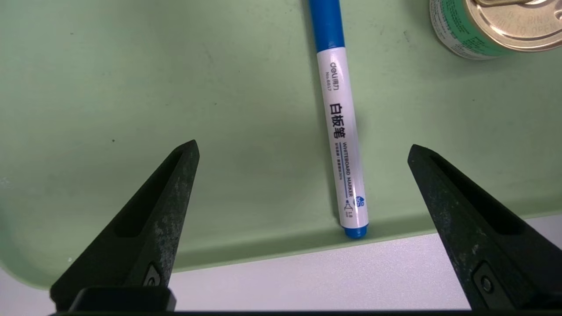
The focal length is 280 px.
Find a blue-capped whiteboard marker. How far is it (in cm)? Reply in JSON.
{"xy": [341, 145], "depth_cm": 15.6}
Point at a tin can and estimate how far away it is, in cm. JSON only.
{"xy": [487, 30], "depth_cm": 12.4}
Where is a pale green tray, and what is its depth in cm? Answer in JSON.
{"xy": [109, 87], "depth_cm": 16.7}
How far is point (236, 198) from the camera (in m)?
0.18
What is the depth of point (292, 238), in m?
0.18
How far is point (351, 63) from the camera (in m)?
0.16
